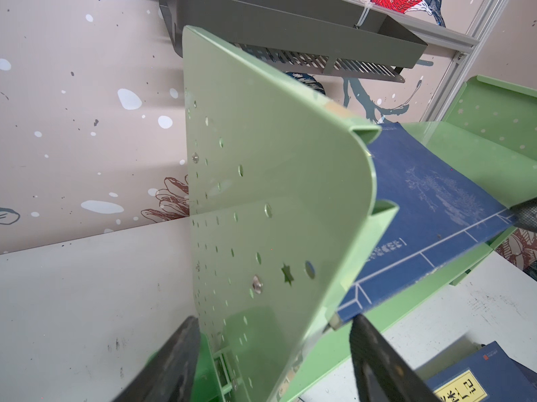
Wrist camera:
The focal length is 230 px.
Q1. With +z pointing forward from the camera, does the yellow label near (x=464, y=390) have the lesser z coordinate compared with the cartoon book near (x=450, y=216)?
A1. no

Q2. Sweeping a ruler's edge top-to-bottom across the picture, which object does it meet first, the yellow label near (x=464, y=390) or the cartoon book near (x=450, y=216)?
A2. the cartoon book

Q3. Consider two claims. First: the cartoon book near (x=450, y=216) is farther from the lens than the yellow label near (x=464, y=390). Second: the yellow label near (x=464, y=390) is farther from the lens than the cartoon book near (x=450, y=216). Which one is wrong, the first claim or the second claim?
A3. the first claim

